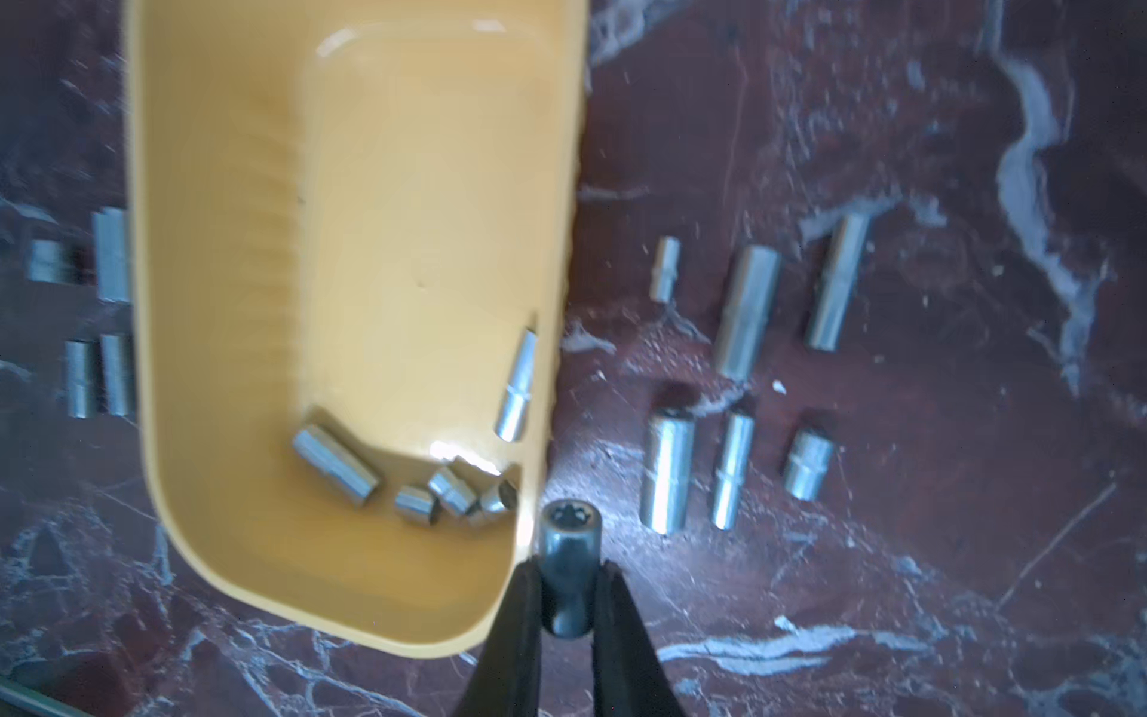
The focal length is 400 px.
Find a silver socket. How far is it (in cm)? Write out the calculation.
Pixel: (758, 262)
Endpoints: (724, 307), (768, 318)
Size in the image = √((768 - 724)² + (318 - 307)²) = 45 px
Physical size ≈ 1.7 cm
Depth = focal length × physical size / size in the image = 400 × 1.7 / 45 = 15.1 cm
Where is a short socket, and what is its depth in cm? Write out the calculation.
Pixel: (448, 486)
Endpoints: (434, 474), (470, 511)
Size in the image = √((470 - 434)² + (511 - 474)²) = 52 px
Physical size ≈ 2.4 cm
Depth = focal length × physical size / size in the image = 400 × 2.4 / 52 = 18.5 cm
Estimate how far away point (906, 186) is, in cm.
15.3
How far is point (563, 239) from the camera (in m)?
0.12
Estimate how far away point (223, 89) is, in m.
0.16
